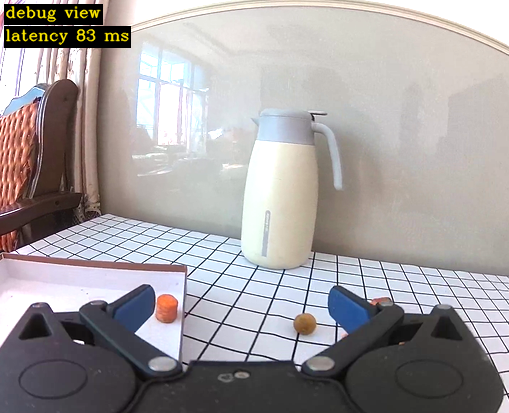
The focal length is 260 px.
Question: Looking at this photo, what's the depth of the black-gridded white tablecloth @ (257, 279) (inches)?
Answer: Somewhere near 16.7 inches.

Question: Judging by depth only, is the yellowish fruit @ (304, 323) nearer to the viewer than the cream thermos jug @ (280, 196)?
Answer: yes

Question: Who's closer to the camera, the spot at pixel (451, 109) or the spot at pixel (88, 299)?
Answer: The spot at pixel (88, 299) is closest.

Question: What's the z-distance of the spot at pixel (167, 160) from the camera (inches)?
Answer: I'd estimate 25.1 inches.

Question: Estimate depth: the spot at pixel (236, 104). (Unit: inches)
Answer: Maybe 22.2 inches.

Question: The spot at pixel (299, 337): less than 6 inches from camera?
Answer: no

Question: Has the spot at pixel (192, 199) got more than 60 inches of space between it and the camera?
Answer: no

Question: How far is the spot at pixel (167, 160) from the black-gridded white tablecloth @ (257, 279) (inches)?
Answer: Just about 15.1 inches.

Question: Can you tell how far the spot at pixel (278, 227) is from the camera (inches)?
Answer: Around 17.2 inches.

